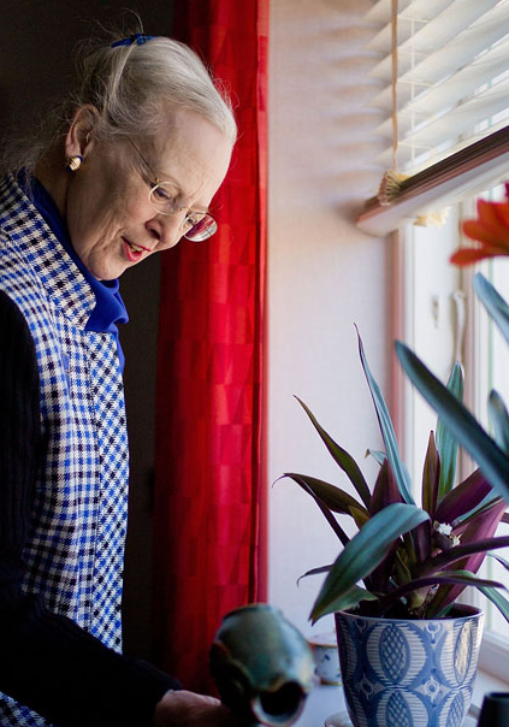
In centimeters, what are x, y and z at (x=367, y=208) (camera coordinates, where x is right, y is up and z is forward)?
(19, 25, 158)

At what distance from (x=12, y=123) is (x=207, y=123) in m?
1.58

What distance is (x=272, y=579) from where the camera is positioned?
1.56 m

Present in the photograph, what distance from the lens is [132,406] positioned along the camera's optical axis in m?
2.57

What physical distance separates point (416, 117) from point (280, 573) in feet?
2.54

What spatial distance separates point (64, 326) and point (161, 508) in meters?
0.66

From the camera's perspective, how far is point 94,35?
2.62 metres

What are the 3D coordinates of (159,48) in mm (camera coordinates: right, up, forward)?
(-117, 386, 1185)

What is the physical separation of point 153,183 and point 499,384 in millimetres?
679

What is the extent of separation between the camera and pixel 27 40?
2599mm

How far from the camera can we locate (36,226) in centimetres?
107

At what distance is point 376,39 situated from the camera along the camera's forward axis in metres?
1.60

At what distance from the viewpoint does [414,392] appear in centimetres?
165

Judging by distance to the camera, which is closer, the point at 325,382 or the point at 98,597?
the point at 98,597

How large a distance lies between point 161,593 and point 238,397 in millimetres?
419

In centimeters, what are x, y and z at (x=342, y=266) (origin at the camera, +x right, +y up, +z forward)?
(15, 17, 163)

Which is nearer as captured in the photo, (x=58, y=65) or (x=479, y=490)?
(x=479, y=490)

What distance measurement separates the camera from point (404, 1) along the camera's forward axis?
1.49 metres

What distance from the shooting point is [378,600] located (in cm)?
104

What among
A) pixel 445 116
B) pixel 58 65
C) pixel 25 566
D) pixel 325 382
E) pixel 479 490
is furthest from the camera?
pixel 58 65

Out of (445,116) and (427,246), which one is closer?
(445,116)

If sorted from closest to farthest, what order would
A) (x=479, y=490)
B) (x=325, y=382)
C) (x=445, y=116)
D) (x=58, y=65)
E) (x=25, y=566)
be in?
(x=25, y=566)
(x=479, y=490)
(x=445, y=116)
(x=325, y=382)
(x=58, y=65)

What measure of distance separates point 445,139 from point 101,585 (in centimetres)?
83
